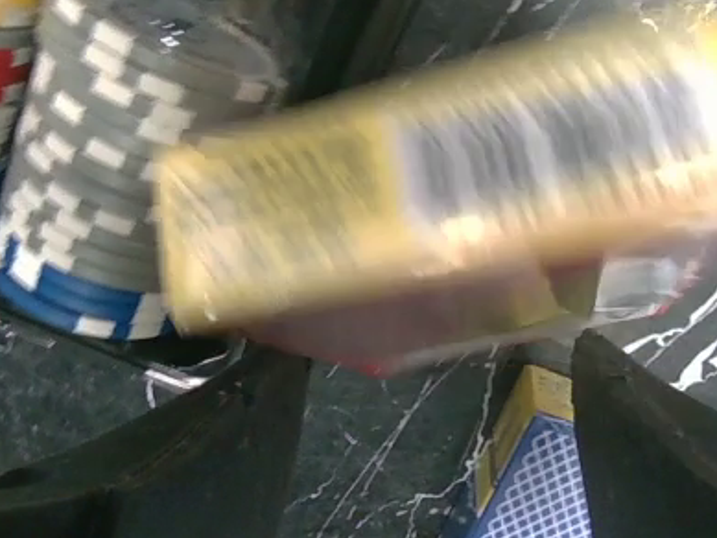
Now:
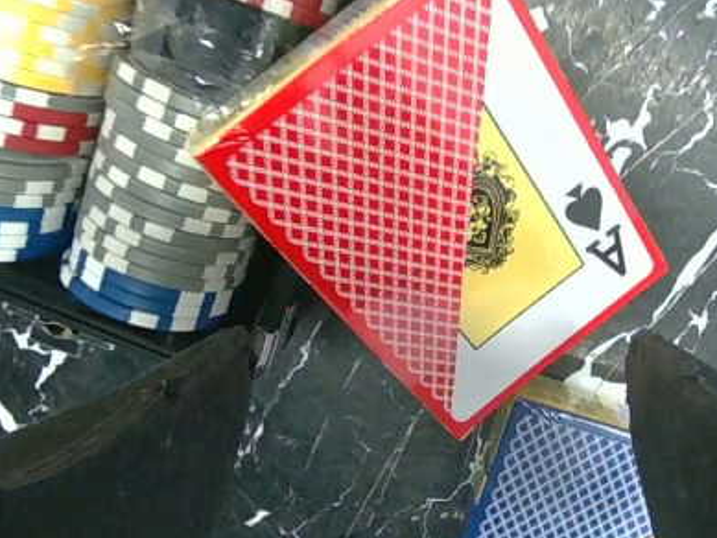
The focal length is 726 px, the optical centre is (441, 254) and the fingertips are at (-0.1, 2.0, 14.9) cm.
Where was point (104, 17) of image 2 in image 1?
out of view
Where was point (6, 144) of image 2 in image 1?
out of view
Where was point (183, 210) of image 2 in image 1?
[147, 197]
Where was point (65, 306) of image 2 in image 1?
out of view
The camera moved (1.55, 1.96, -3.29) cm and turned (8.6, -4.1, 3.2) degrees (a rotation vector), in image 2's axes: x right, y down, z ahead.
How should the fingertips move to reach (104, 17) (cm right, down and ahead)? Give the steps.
Match in image 1: out of view, so can't triangulate
Depth ~ 15.3 cm
Right of the camera = (x - centre x) * depth / focal length = (104 - 441) * 15.3 / 726 = -7.1 cm
Down from the camera = (y - centre y) * depth / focal length = (17 - 254) * 15.3 / 726 = -5.0 cm
Offset = (right, down, depth) - fingertips = (-7.1, -5.0, 15.3) - (-0.1, 2.0, 14.9) = (-7.0, -7.0, 0.4) cm
Between the fingers? no
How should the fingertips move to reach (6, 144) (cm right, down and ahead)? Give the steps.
Match in image 1: out of view, so can't triangulate
Depth ~ 15.1 cm
Right of the camera ~ -9.2 cm
Down from the camera ~ -2.3 cm
Offset = (right, down, depth) - fingertips = (-9.2, -2.3, 15.1) - (-0.1, 2.0, 14.9) = (-9.1, -4.3, 0.2) cm
Between the fingers? no
